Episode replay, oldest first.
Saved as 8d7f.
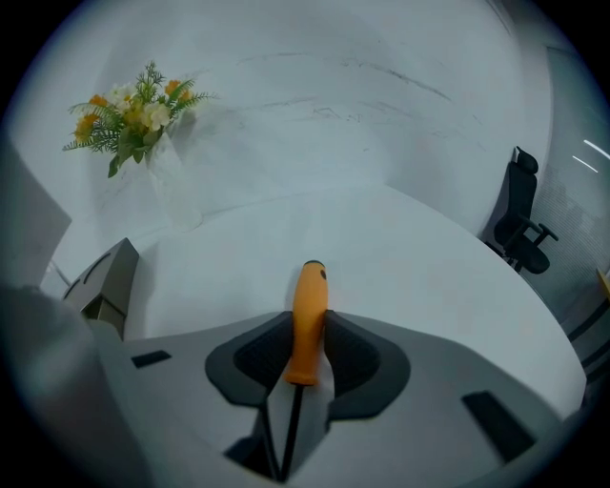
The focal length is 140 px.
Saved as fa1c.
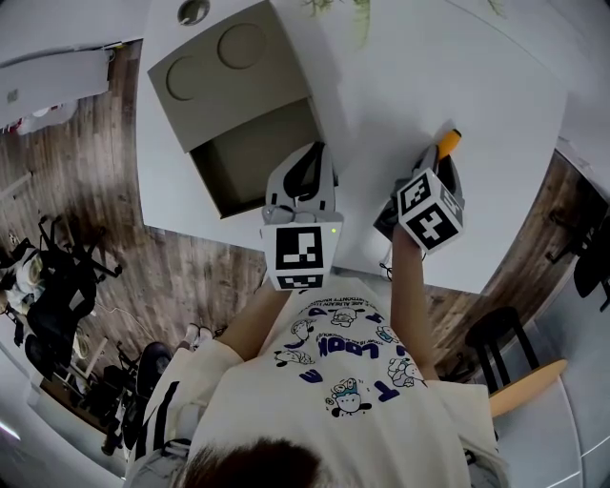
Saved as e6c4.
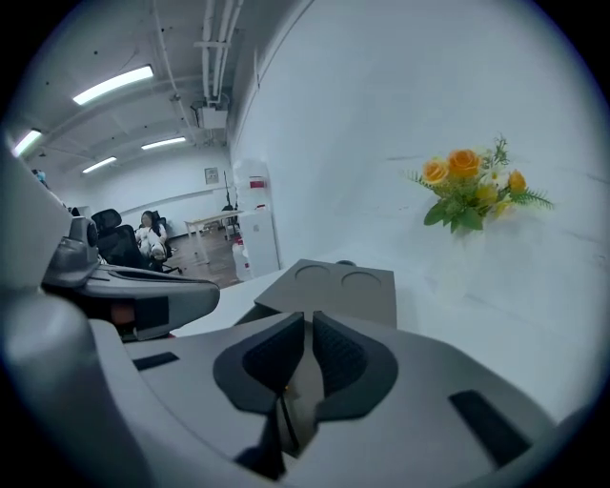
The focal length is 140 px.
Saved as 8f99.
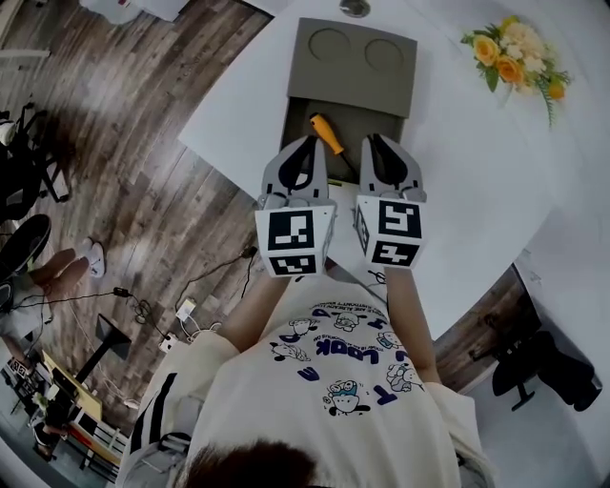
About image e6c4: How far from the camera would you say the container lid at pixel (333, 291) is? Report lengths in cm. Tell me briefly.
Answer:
25.2 centimeters from the camera.
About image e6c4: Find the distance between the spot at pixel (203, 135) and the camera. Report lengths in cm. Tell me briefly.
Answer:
About 296.2 centimeters.
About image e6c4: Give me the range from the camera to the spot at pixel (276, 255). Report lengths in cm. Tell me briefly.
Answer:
139.7 centimeters from the camera.
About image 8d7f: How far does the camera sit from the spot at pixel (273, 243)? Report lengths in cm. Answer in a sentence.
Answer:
That's 19.7 centimeters.
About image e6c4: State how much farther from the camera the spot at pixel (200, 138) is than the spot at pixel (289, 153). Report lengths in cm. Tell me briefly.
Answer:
By about 233.7 centimeters.
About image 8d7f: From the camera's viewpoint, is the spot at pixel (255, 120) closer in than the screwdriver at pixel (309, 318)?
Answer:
no
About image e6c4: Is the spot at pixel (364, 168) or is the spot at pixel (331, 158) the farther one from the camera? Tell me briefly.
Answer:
Looks like the spot at pixel (331, 158).
